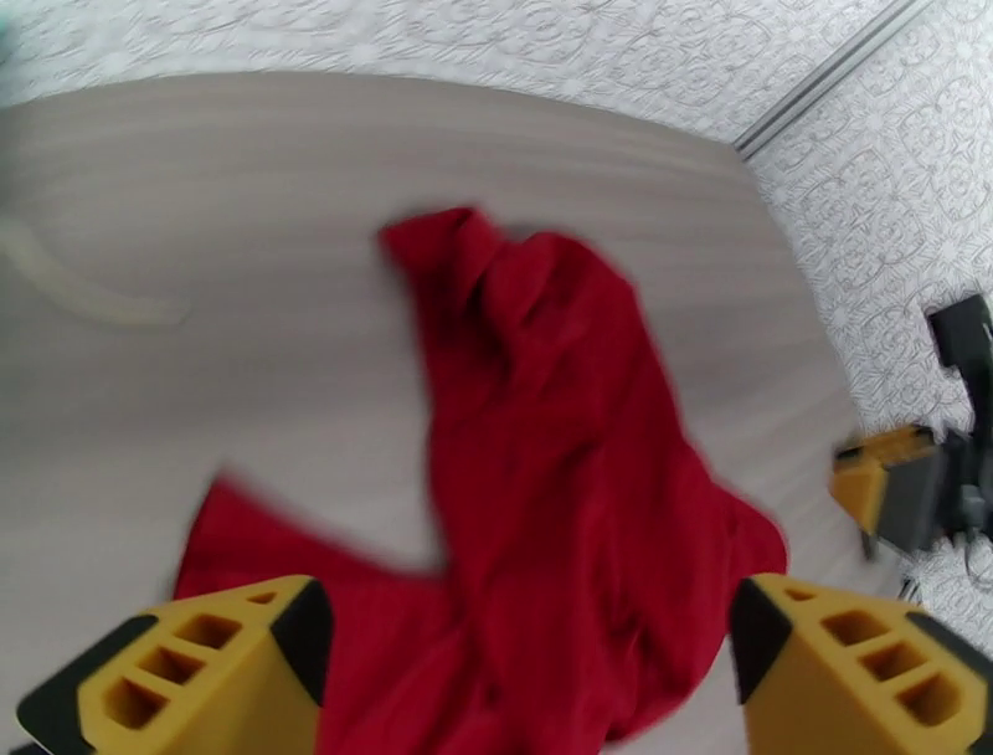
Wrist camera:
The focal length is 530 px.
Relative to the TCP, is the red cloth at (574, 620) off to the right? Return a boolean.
True
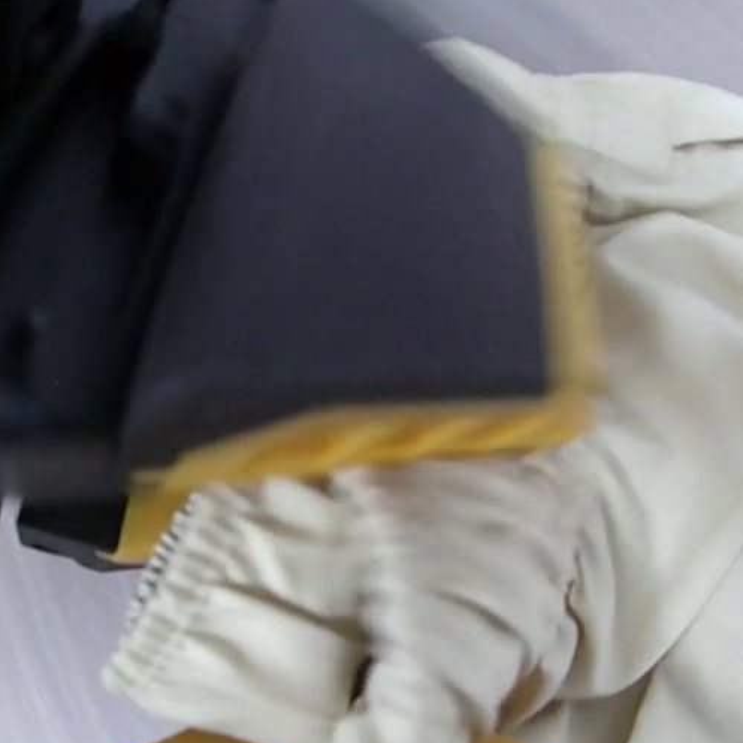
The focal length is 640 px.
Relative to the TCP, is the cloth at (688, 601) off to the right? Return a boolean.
True
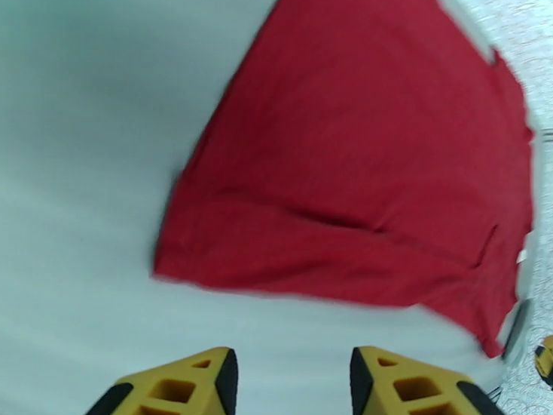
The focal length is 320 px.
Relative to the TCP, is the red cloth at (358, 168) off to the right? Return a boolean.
True
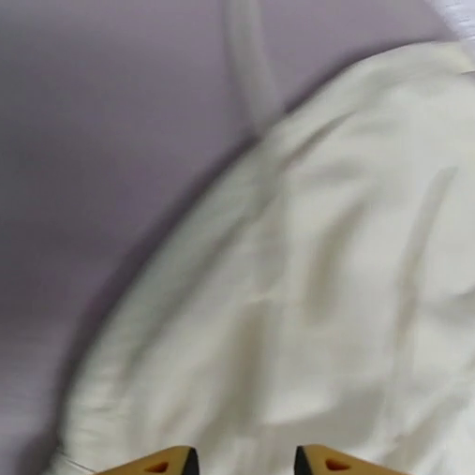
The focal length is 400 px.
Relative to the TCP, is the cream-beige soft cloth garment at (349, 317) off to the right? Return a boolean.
True
